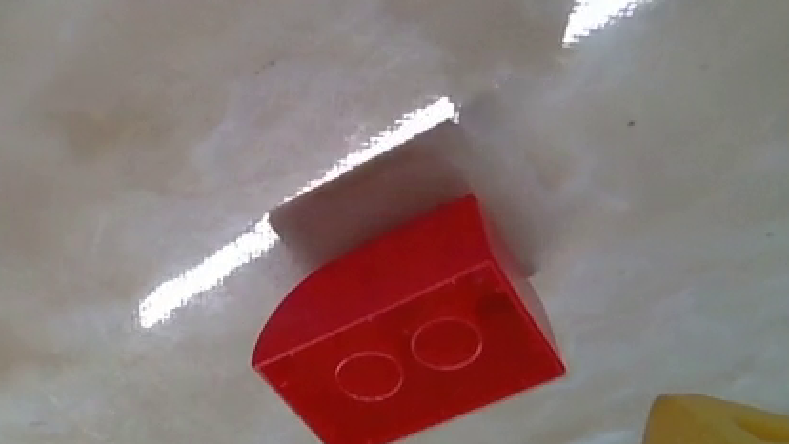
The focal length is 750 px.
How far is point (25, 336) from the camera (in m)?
0.166
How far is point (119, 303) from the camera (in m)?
0.160
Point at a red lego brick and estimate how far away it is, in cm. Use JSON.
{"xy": [420, 326], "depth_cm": 13.2}
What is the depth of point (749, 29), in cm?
12.5
